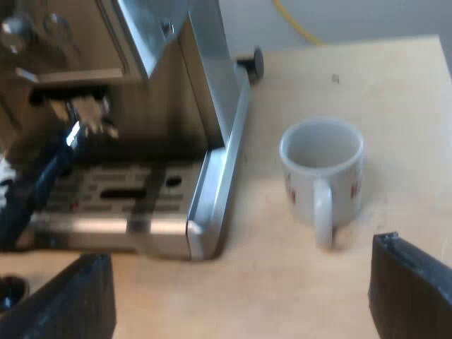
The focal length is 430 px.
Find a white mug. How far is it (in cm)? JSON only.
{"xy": [321, 173], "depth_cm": 40.3}
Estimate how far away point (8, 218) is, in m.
0.341
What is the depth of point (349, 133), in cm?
44.5
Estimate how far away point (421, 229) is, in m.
0.448
